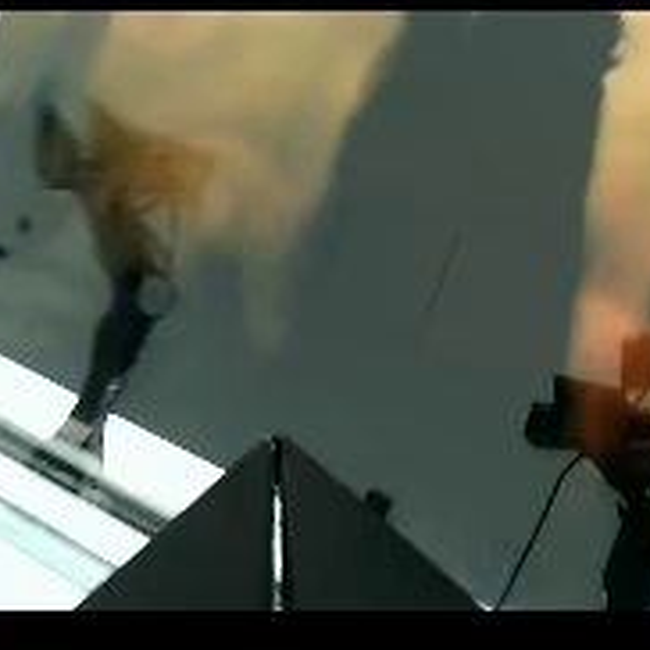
For this image, is the point at (408,66) less than 9 inches away from the camera? Write 1 for yes and 0 for no. Answer: 0
What's the camera depth reading for the point at (187,358)? Answer: 19.2 inches
what is distance of the point at (237,162) to the camera Answer: 18.9 inches
